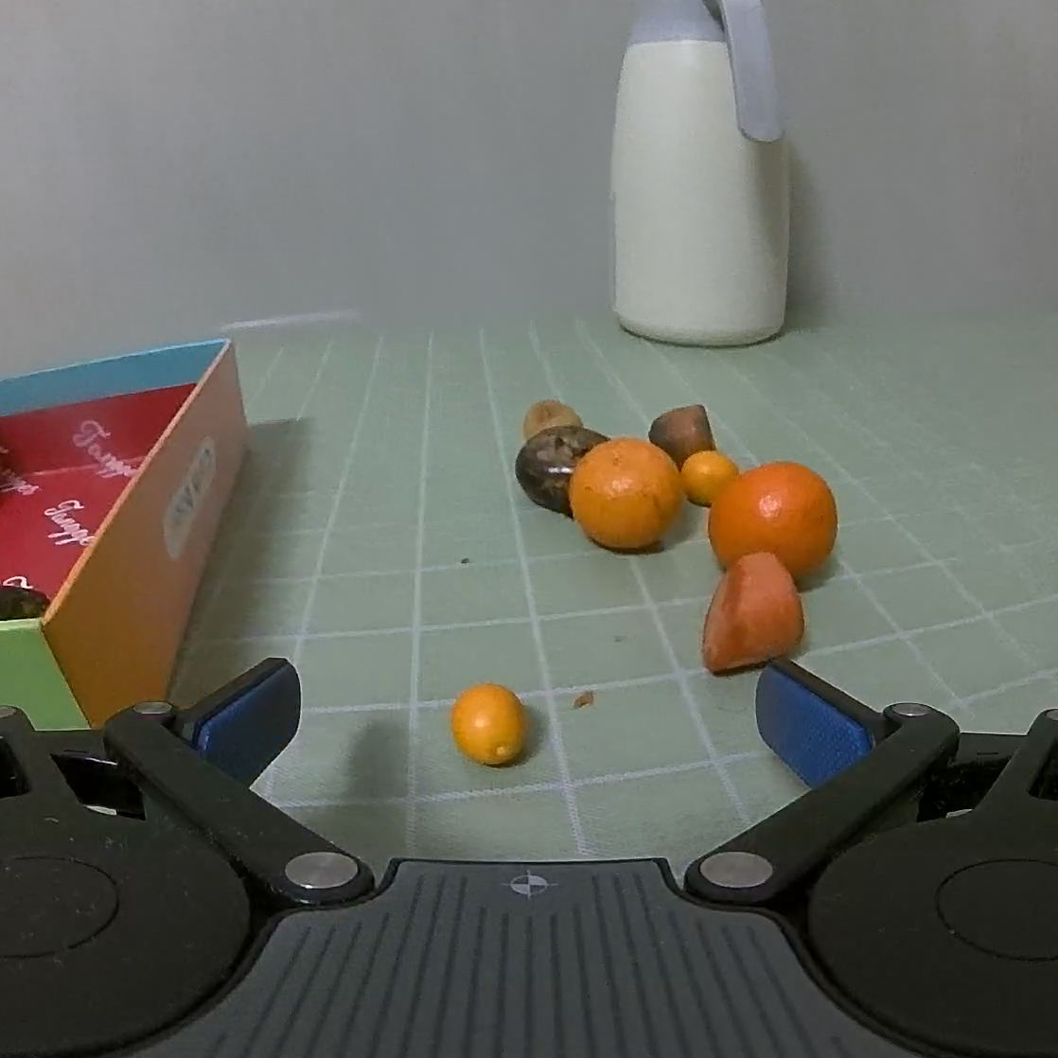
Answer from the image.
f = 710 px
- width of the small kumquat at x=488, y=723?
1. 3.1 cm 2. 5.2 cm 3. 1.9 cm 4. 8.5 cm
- 3. 1.9 cm
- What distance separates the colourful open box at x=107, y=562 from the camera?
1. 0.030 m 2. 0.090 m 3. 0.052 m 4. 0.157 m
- 4. 0.157 m
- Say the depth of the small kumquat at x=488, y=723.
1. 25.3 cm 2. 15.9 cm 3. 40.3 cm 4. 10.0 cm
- 2. 15.9 cm
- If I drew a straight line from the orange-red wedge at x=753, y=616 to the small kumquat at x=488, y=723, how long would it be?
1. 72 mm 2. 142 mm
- 1. 72 mm
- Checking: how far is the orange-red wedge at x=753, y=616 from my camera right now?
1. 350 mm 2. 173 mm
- 2. 173 mm
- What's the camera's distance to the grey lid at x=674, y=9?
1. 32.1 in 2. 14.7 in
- 2. 14.7 in
